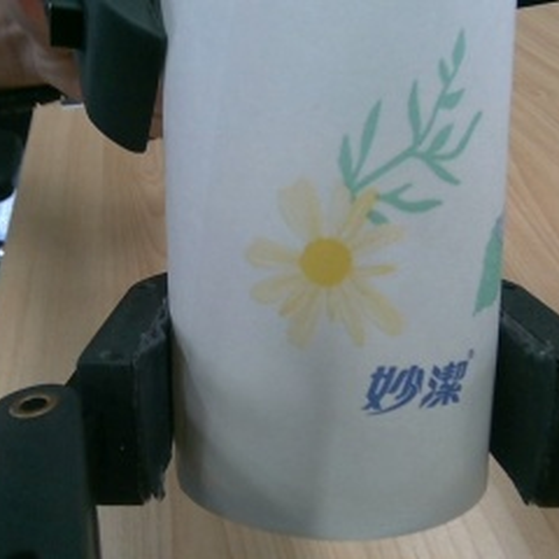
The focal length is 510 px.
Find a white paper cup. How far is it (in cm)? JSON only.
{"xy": [336, 98], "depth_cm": 6.2}
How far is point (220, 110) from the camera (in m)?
0.065
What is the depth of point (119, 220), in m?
0.328
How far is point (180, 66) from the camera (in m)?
0.069
